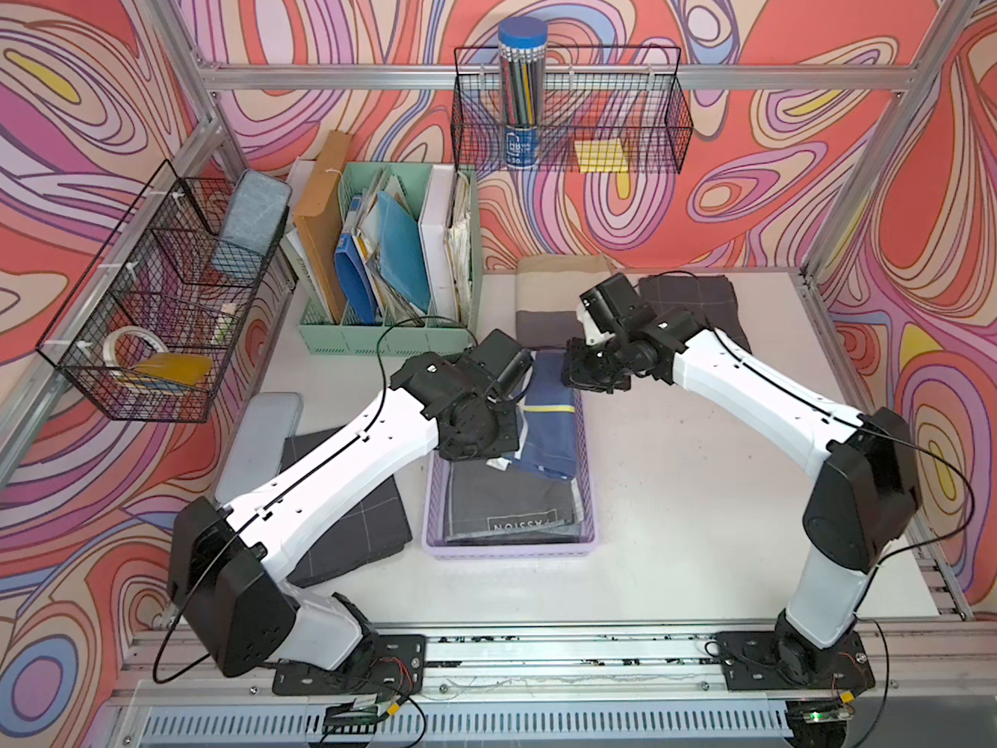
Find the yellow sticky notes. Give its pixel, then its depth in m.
(610, 156), 0.929 m
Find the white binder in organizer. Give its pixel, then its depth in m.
(433, 224), 0.932 m
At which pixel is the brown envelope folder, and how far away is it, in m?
(321, 211), 0.846 m
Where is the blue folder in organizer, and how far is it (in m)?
(350, 266), 0.970 m
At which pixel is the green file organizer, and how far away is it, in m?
(408, 236), 0.954 m
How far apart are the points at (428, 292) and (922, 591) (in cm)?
93.5
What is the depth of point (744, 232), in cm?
119.9
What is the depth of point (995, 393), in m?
0.776
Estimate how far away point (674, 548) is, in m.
0.853
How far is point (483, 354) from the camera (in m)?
0.603
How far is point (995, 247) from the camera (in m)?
0.771
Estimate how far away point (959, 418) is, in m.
0.839
